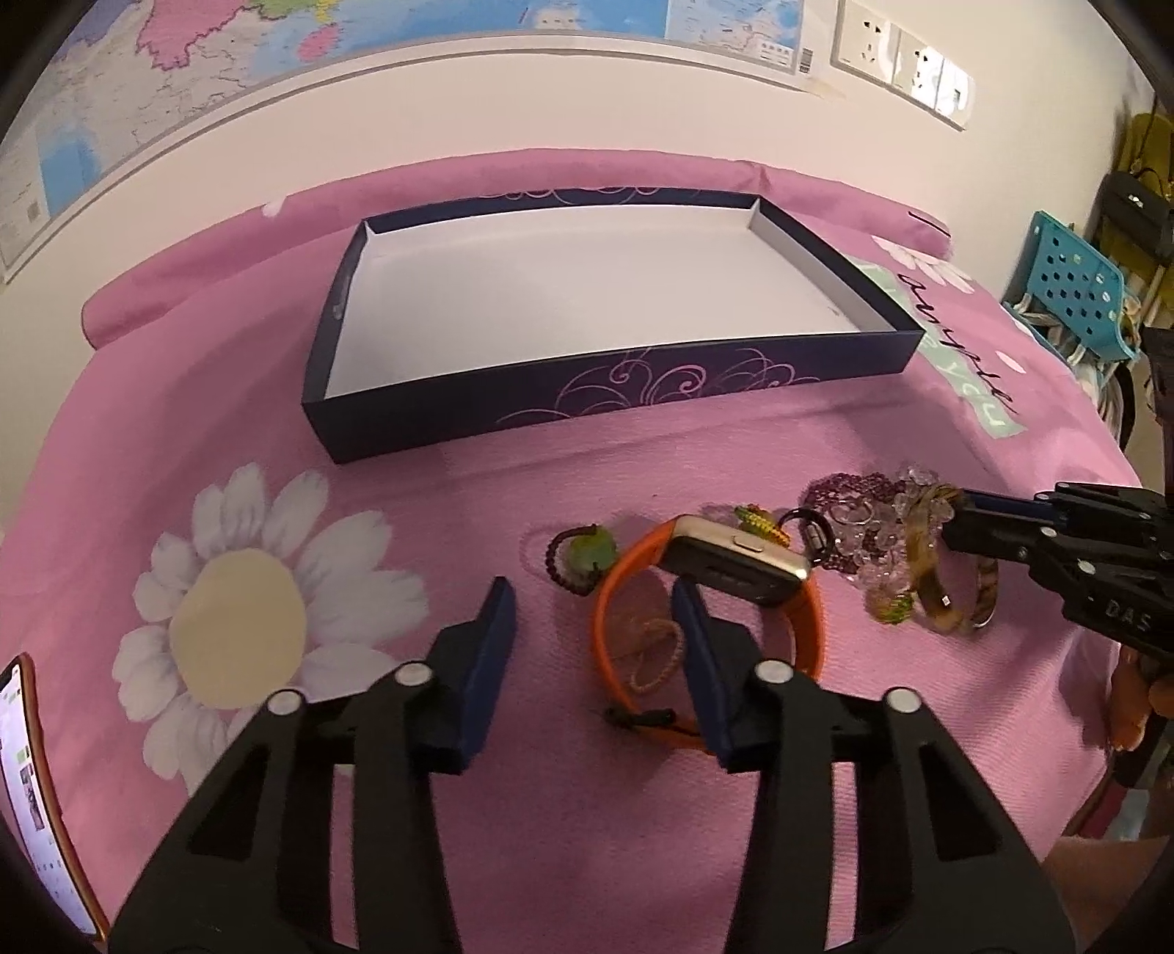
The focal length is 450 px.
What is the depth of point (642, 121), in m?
0.299
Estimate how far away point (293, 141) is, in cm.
22.7
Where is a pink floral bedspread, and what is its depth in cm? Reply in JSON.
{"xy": [540, 836], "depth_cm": 8.7}
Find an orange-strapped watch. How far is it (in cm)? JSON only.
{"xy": [723, 558], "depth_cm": 11.7}
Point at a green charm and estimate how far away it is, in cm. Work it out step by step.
Position in the image: (593, 555)
Edge pixels: (567, 567), (615, 541)
Apparent size = √((615 − 567)² + (567 − 541)²) = 55 px
Real size ≈ 1.6 cm
Depth = focal length × real size / apparent size = 450 × 1.6 / 55 = 13.1 cm
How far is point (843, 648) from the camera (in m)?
0.121
